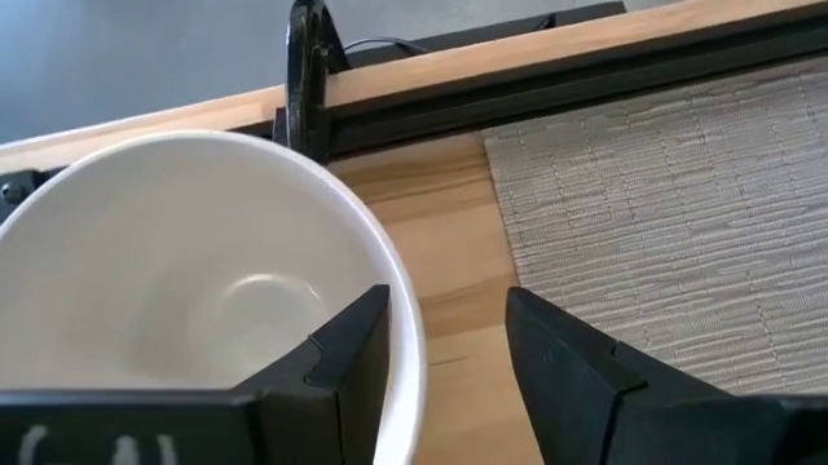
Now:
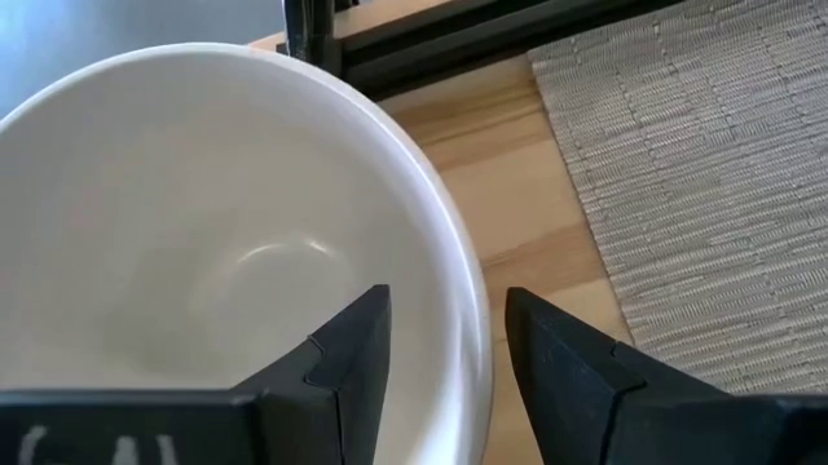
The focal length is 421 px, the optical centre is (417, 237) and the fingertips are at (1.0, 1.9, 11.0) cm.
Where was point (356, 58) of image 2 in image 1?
[344, 123]
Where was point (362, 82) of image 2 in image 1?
[348, 143]
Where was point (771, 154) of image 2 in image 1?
[658, 232]
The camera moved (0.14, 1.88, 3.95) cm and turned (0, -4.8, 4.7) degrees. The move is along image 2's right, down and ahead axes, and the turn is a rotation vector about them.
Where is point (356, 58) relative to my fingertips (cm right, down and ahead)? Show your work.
Same point in image 1: (344, 123)
Lens distortion: small
Without the rotation = (344, 123) rotated by (0, 4.8, -4.7) degrees = (371, 129)
Shift in y = 129 − 58 = 71 px
Pixels from centre = 129 − 237 = -108 px
Depth = (focal length × move down − pixels from centre × move ahead) / shift = (421 × 1.88 − (-108) × 3.95) / 71 = (791.48 − (-426.6)) / 71 = 1218.08 / 71 = 17.2 cm
Right of the camera = (x − centre x) × depth / focal length = (356 − 417) × 17.2 / 421 = -2.5 cm
Down from the camera = (y − centre y) × depth / focal length = (58 − 237) × 17.2 / 421 = -7.3 cm
Offset = (right, down, depth) − fingertips = (-2.5, -7.3, 17.2) − (1.0, 1.9, 11.0) = (-3.5, -9.2, 6.2) cm
If I closed now, would that point be between the fingertips? no
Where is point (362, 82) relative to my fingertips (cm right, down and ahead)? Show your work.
Same point in image 1: (348, 143)
Lens distortion: small
Without the rotation = (348, 143) rotated by (0, 4.8, -4.7) degrees = (376, 148)
Shift in y = 148 − 82 = 66 px
Pixels from centre = 148 − 237 = -89 px
Depth = (focal length × move down − pixels from centre × move ahead) / shift = (421 × 1.88 − (-89) × 3.95) / 66 = (791.48 − (-351.55)) / 66 = 1143.03 / 66 = 17.3 cm
Right of the camera = (x − centre x) × depth / focal length = (362 − 417) × 17.3 / 421 = -2.3 cm
Down from the camera = (y − centre y) × depth / focal length = (82 − 237) × 17.3 / 421 = -6.4 cm
Offset = (right, down, depth) − fingertips = (-2.3, -6.4, 17.3) − (1.0, 1.9, 11.0) = (-3.3, -8.3, 6.3) cm
If I closed now, would that point be between the fingertips? no
